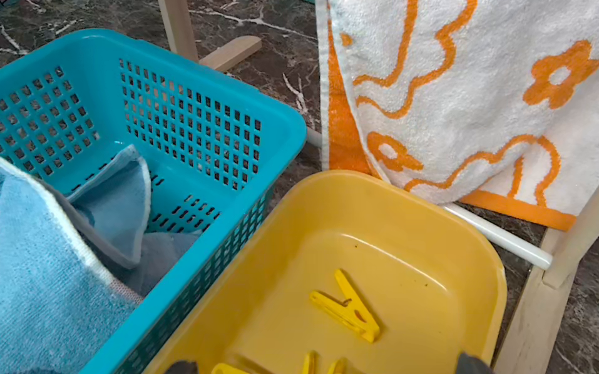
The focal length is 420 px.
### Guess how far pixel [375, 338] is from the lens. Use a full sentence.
The distance between the lens and pixel [375, 338] is 31.1 cm.

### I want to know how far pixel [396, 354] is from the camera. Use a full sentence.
Relative to the camera, pixel [396, 354] sits at a depth of 31.0 cm.

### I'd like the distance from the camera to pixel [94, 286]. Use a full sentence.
Pixel [94, 286] lies at roughly 21.3 cm from the camera.

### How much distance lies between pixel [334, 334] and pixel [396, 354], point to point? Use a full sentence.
Taking depth into account, pixel [334, 334] and pixel [396, 354] are 4.6 cm apart.

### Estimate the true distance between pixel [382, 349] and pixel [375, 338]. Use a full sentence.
distance from pixel [382, 349] to pixel [375, 338] is roughly 0.9 cm

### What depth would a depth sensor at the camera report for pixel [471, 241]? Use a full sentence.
From where the picture was taken, pixel [471, 241] is about 29.8 cm away.

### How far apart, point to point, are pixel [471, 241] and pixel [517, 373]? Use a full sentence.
The vector from pixel [471, 241] to pixel [517, 373] has a length of 8.6 cm.

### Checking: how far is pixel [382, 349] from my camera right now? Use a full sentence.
The estimated depth of pixel [382, 349] from the camera is 31.2 cm.

